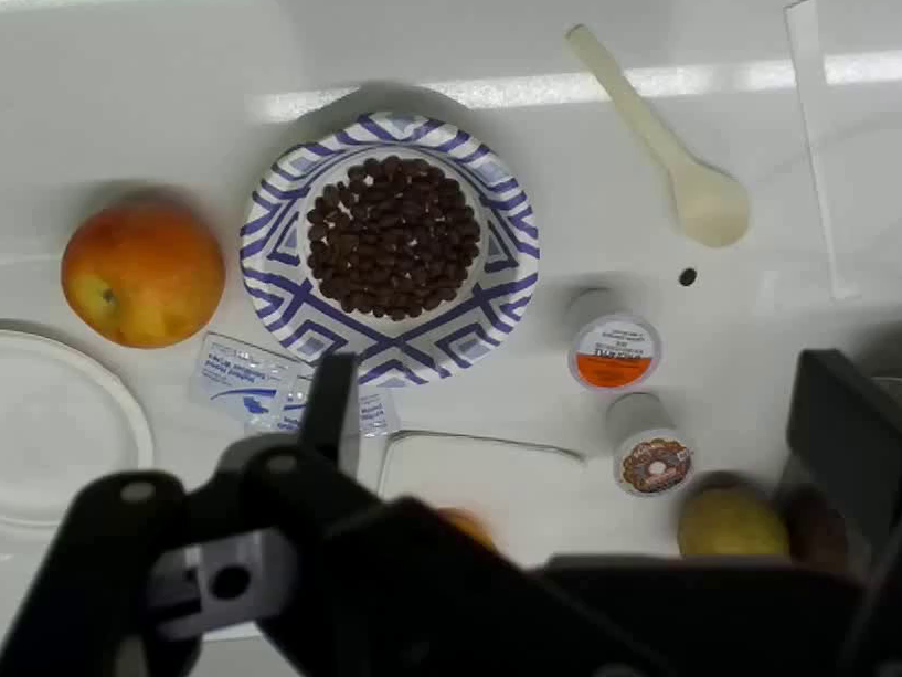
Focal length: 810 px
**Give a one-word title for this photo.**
Tabletop

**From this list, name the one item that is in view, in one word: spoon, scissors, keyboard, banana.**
Spoon

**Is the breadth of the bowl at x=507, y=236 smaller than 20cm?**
yes

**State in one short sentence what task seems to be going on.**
A gripper is positioned over a table of food and tableware, perhaps to pick up or sort items.

